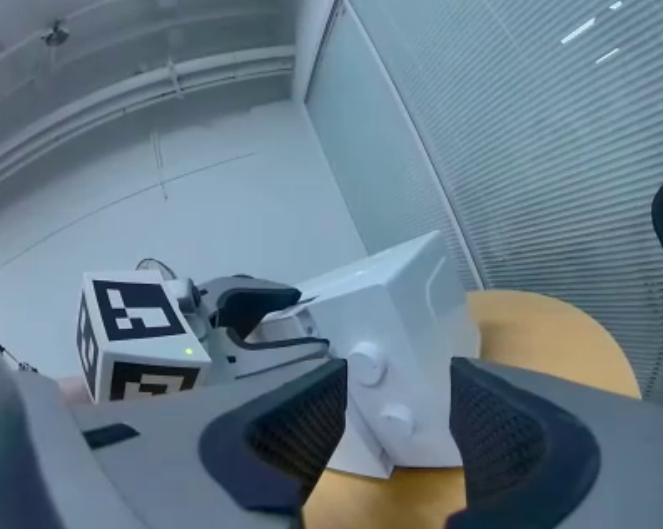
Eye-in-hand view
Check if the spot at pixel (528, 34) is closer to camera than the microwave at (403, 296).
no
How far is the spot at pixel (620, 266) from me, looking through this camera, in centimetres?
39.4
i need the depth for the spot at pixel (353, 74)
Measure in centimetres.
115.0
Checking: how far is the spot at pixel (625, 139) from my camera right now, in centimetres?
27.5
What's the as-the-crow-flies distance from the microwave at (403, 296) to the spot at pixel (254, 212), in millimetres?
1988
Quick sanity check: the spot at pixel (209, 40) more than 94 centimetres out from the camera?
yes
